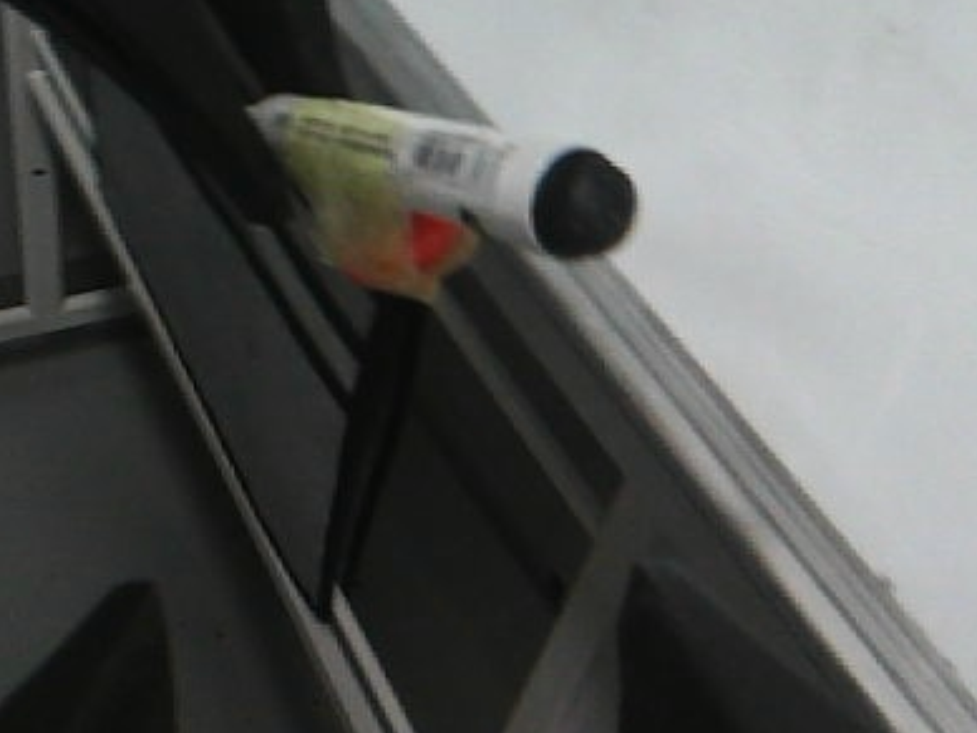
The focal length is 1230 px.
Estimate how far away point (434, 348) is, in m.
0.525
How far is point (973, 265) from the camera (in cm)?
28.4
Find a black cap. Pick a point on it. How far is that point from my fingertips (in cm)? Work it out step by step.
Where the fingertips would meet: at (410, 663), depth ≈ 11.7 cm
Black cap: at (585, 202), depth ≈ 18.3 cm
Ahead = object depth − fingertip depth = 18.3 − 11.7 = 6.6 cm
Right of the fingertips ≈ 2.6 cm
Down from the fingertips ≈ -5.1 cm
Distance = √(ahead² + right² + down²) = √(6.6² + 2.6² + (-5.1)²) = 8.7 cm
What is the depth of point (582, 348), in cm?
32.6
